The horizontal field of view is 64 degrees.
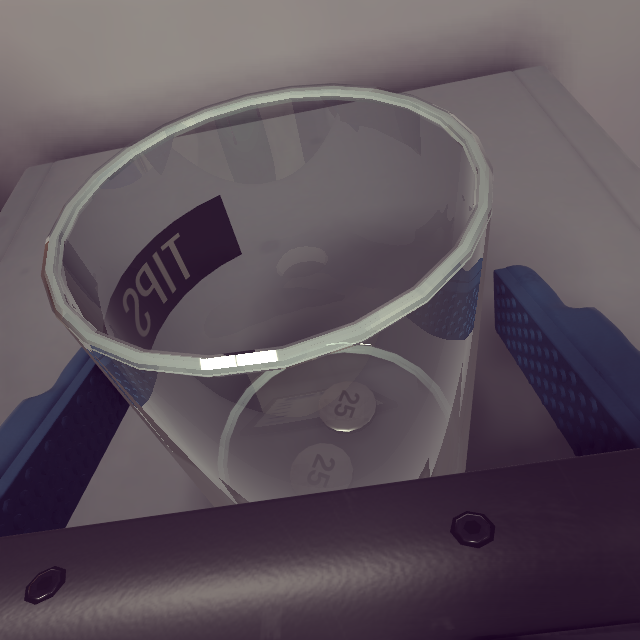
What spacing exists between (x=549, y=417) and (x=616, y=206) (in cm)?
13.8

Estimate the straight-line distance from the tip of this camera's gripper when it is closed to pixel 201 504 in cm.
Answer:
9.0

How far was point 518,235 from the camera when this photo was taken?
10.40 inches

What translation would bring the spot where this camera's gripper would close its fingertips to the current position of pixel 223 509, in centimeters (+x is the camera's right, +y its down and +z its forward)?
(-0.8, 2.1, -8.7)

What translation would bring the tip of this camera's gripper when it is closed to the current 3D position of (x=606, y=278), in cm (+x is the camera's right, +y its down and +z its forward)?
(13.7, -2.3, 8.3)

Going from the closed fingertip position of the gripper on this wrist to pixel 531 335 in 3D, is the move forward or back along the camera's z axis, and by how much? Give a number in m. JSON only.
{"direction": "back", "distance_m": 0.035}

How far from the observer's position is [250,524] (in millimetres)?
63

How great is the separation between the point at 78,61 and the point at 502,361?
37.1cm

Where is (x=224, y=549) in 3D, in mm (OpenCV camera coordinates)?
(-11, 27, 60)

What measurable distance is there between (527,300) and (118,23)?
371mm

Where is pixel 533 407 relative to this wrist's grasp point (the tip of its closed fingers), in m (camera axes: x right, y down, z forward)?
(0.088, 0.031, 0.046)

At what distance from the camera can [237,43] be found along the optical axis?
37.8cm

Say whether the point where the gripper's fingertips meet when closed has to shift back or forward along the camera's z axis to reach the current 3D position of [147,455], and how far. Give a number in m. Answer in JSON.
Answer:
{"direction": "forward", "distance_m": 0.061}

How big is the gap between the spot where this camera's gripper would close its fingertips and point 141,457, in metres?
0.11

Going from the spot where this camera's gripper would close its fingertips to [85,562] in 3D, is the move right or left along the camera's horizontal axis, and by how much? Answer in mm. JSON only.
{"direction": "left", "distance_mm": 25}

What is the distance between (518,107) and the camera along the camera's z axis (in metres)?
0.35

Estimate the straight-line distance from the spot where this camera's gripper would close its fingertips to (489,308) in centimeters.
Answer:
11.7

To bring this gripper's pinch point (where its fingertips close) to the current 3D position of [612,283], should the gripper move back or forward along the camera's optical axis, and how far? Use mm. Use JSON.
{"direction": "forward", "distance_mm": 80}

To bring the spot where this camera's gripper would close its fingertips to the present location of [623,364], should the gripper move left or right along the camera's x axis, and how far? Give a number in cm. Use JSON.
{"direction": "right", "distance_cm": 6.1}

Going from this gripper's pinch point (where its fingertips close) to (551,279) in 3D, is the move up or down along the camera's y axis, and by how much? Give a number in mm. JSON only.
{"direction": "up", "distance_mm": 22}
